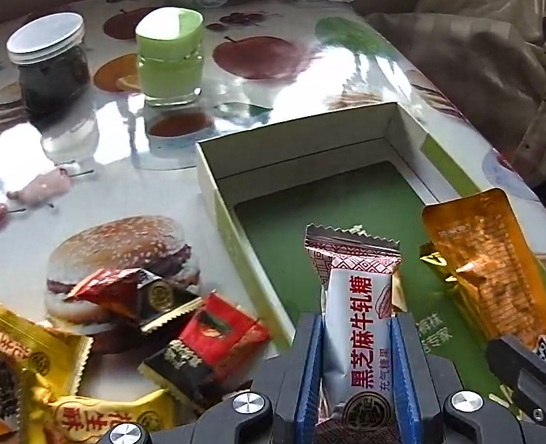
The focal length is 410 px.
Operator: Of the spot at x=24, y=353 and the spot at x=98, y=80, which lies nearer to the camera?
Robot: spot at x=24, y=353
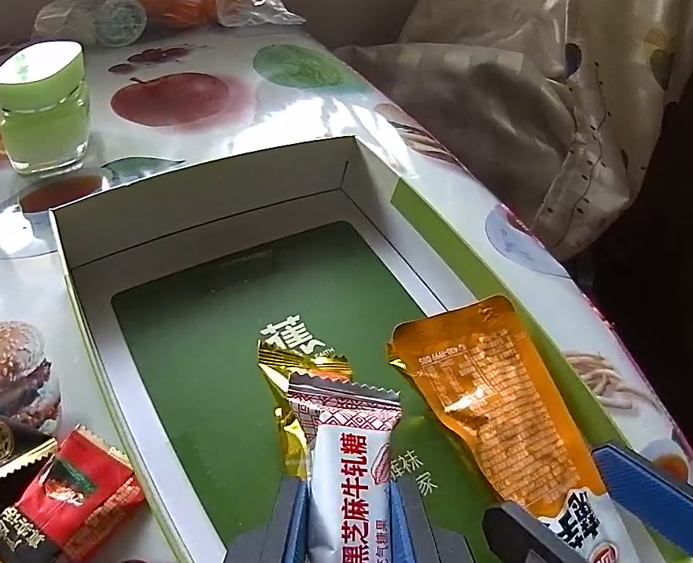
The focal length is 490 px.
Operator: Of the spot at x=362, y=189 and the spot at x=289, y=119, which lies nearer to the camera?
Robot: spot at x=362, y=189
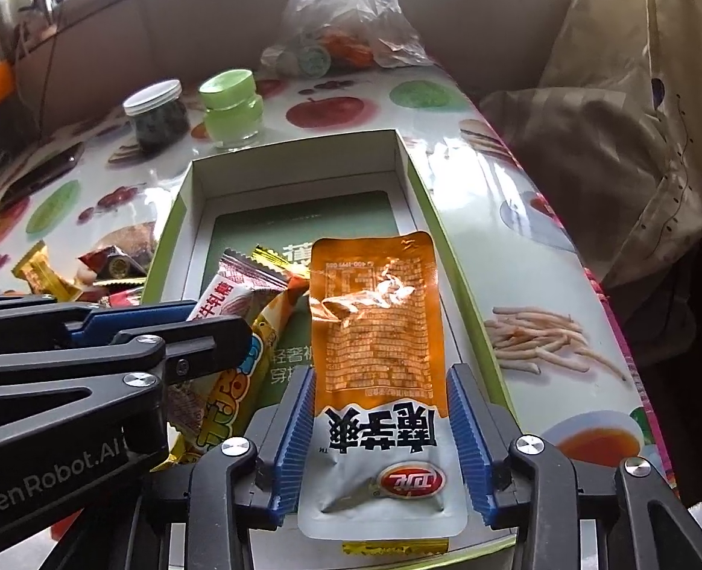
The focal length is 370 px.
Operator: Of the spot at x=383, y=228 and the spot at x=521, y=400, which lies nearer to the camera?
Robot: spot at x=521, y=400
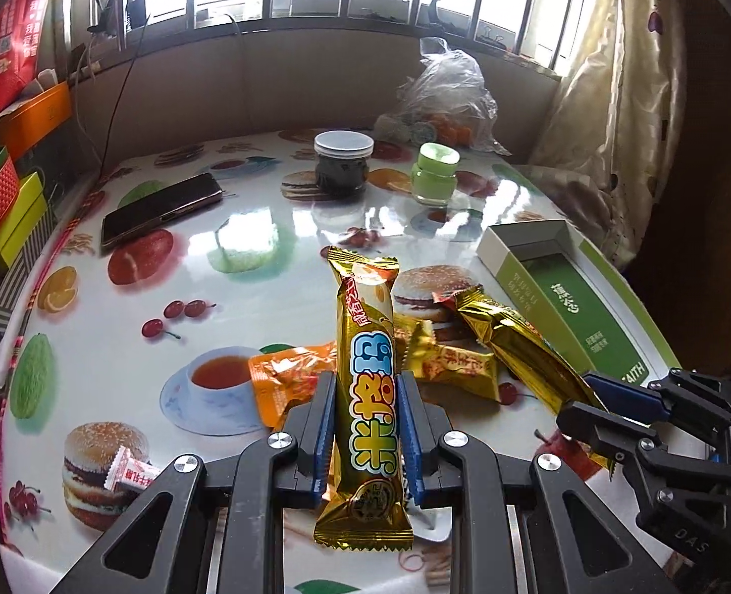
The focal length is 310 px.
Operator: Of the spot at x=351, y=552 and the spot at x=268, y=168, which lies nearer to the camera?
Robot: spot at x=351, y=552
